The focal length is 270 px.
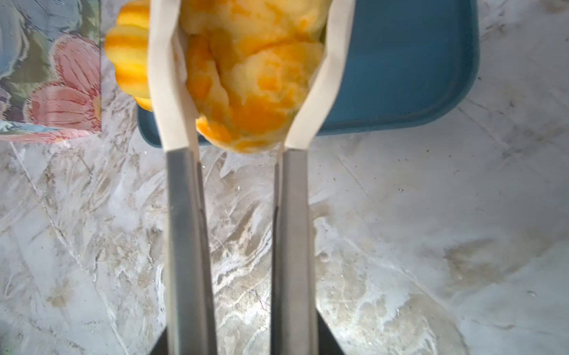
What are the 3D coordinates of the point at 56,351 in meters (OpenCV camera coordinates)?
(-0.281, 0.202, 0.318)

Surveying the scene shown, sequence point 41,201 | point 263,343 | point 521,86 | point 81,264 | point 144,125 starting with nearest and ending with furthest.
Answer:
1. point 521,86
2. point 263,343
3. point 144,125
4. point 81,264
5. point 41,201

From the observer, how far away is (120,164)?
0.910ft

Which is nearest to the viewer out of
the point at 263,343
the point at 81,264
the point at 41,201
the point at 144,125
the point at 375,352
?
the point at 375,352

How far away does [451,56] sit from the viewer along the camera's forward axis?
17.4 centimetres

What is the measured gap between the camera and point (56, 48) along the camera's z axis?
9.12 inches

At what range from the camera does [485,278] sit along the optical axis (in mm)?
175

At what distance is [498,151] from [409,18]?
0.090 meters

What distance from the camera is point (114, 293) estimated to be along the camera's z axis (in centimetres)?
28.1

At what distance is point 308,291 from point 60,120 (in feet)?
0.969

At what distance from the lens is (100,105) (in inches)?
11.10

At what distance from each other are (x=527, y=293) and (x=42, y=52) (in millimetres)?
394

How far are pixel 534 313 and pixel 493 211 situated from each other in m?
0.050

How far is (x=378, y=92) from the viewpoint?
18.7 centimetres

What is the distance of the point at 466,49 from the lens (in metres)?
0.168

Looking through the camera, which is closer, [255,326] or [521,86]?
[521,86]

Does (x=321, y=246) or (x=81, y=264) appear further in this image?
(x=81, y=264)

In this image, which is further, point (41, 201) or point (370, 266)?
point (41, 201)

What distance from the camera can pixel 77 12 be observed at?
25.0 cm

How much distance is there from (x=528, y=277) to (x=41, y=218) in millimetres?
483

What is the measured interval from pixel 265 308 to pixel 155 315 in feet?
0.395

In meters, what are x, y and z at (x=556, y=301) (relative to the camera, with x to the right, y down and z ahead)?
(0.136, 0.058, 0.166)

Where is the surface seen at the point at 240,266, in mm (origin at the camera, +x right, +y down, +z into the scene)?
(-37, 67, 228)
